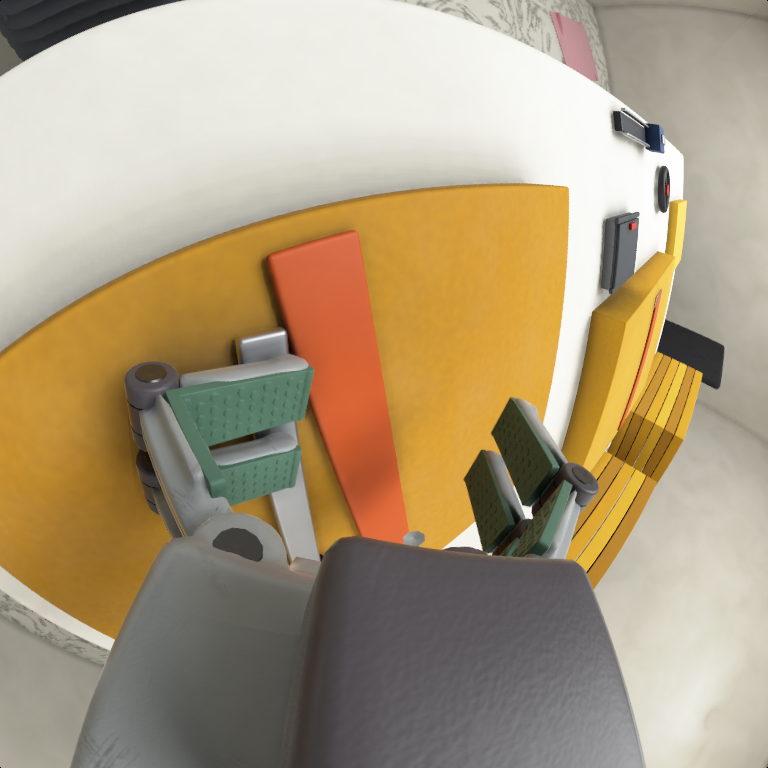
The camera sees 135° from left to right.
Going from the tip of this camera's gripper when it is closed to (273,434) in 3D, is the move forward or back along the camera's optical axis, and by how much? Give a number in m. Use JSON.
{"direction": "back", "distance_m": 0.022}

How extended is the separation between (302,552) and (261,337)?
0.12 m

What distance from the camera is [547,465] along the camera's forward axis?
0.318ft

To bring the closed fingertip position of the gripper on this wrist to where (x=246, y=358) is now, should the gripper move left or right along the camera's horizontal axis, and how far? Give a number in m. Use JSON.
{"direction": "left", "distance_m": 0.044}

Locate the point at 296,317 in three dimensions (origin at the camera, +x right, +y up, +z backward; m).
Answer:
(-0.030, 0.023, -0.107)

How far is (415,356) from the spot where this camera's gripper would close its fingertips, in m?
0.04

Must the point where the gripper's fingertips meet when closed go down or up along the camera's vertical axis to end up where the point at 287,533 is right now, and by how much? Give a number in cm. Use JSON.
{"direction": "down", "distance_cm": 5.9}

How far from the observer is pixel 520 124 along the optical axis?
179 mm

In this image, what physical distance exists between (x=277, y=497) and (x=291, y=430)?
0.04 m

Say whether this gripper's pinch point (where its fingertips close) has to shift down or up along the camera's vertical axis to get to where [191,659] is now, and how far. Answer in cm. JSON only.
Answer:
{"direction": "down", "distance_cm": 1.8}

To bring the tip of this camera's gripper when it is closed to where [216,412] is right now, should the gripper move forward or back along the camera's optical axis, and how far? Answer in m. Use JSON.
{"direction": "back", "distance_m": 0.054}

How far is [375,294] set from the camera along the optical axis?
5.03 inches

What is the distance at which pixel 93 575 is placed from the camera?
0.09m

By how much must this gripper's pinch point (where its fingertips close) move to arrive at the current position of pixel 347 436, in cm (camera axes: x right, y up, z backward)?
(-1.5, -0.9, -0.9)

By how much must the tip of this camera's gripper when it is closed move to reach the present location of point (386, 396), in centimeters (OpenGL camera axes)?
(0.3, 0.9, -2.0)

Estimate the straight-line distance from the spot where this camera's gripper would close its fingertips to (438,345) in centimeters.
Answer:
5.2

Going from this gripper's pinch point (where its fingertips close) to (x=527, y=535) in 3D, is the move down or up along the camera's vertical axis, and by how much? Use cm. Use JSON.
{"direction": "down", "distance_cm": 3.0}

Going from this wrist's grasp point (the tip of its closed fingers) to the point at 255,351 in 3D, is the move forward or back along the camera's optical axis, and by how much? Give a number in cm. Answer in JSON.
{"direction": "back", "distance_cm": 3.3}

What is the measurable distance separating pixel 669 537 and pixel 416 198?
236.7 cm

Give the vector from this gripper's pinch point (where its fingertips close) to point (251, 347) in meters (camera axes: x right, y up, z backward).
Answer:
(-0.042, 0.027, 0.035)
